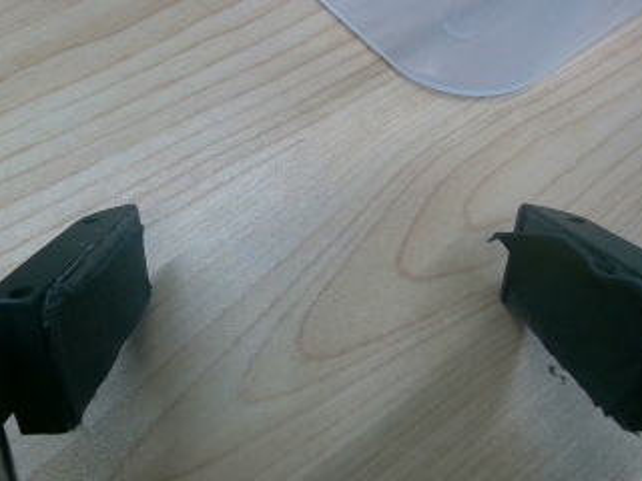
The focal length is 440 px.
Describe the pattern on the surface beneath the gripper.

Curved, flowing wood grain lines

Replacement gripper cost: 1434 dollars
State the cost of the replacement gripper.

The replacement gripper costs 1434 dollars.

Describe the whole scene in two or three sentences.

Two dark gripper fingers reach in from the left and right over a pale wood-look surface. A translucent, whitish item with a rounded corner is partly visible at the top right. Nothing is held between the fingers.

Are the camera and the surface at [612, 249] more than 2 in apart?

yes

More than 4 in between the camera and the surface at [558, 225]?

no

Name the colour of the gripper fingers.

Black with a dark green tint

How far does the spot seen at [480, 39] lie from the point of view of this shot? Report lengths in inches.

5.3 in

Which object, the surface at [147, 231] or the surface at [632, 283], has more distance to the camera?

the surface at [147, 231]

